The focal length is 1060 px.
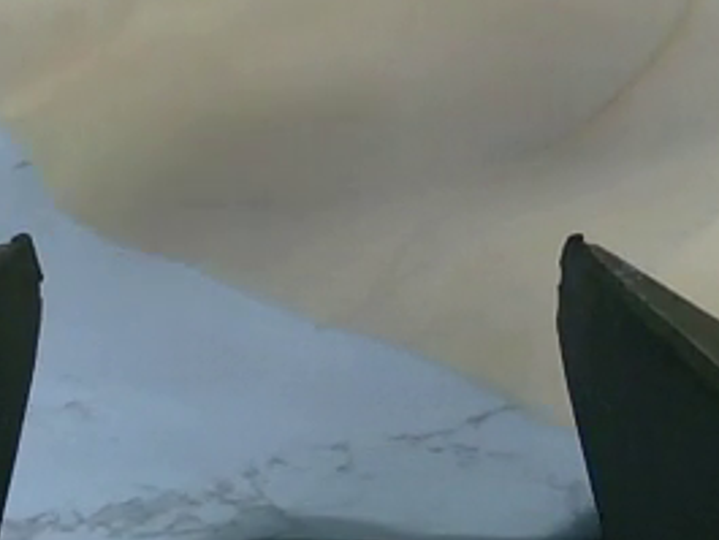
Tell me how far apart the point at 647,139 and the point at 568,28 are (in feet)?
0.109

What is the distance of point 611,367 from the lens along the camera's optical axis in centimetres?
12.8

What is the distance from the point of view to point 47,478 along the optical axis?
0.265 meters

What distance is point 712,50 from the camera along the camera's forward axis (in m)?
0.203

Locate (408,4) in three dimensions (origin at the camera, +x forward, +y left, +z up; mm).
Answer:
(188, -9, 48)

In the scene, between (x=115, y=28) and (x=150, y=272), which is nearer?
(x=115, y=28)

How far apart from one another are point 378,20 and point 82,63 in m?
0.054

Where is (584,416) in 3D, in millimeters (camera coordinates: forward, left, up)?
(142, -29, -18)

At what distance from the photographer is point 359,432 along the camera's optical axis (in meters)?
0.267

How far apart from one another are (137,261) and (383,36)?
7.2cm

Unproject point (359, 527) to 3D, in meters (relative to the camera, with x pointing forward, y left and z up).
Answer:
(0.293, 0.000, -0.067)

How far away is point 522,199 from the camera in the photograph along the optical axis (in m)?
0.223

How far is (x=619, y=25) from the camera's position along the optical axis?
197 millimetres

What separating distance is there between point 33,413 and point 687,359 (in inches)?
7.16

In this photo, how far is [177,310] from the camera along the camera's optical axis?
23.2 centimetres

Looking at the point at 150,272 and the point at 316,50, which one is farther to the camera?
the point at 150,272

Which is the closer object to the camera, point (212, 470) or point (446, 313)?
point (446, 313)

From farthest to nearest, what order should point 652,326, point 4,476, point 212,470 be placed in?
point 212,470
point 4,476
point 652,326

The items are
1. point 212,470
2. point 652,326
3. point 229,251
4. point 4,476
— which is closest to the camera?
point 652,326

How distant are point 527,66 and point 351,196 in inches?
1.74

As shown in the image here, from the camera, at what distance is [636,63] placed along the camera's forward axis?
203mm

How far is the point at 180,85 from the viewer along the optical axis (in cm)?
19.4
